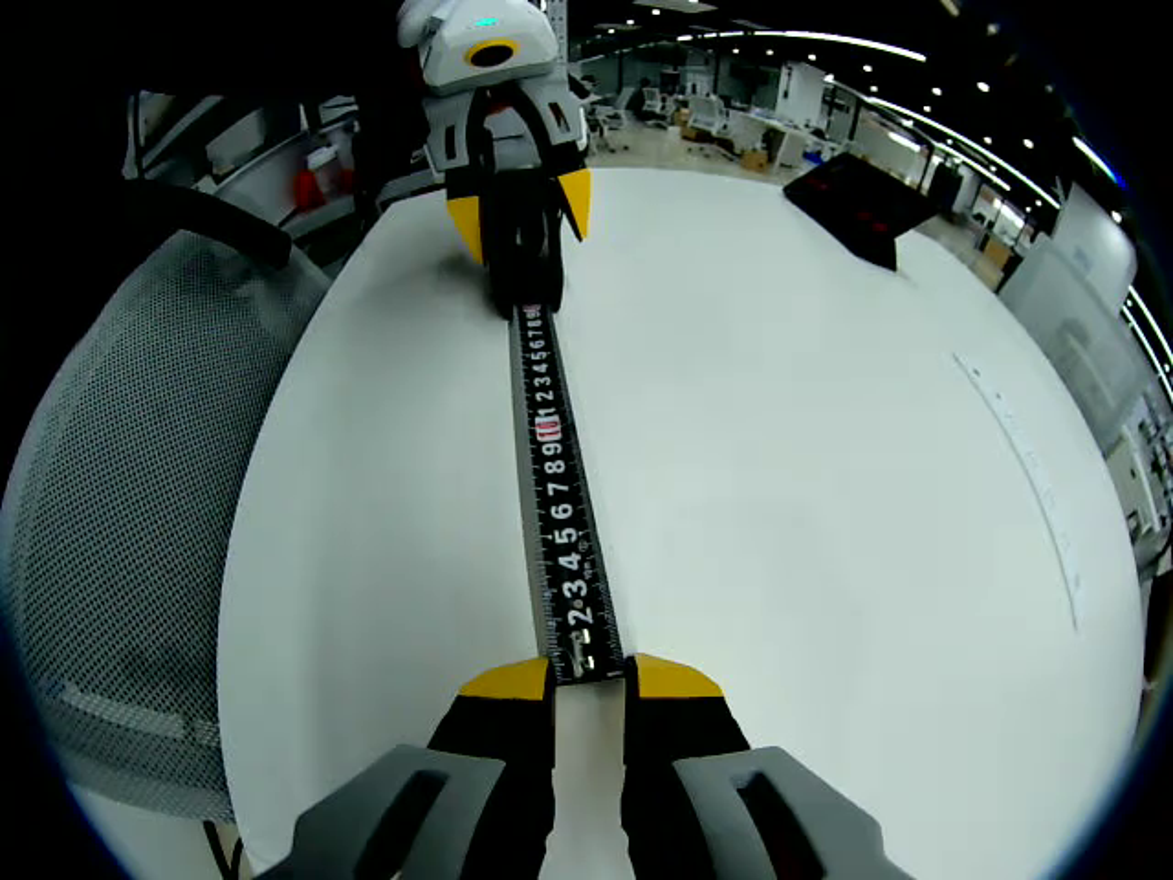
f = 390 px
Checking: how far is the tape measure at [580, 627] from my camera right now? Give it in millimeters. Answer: Roughly 120mm
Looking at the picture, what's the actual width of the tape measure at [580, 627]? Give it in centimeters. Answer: Roughly 2.6cm
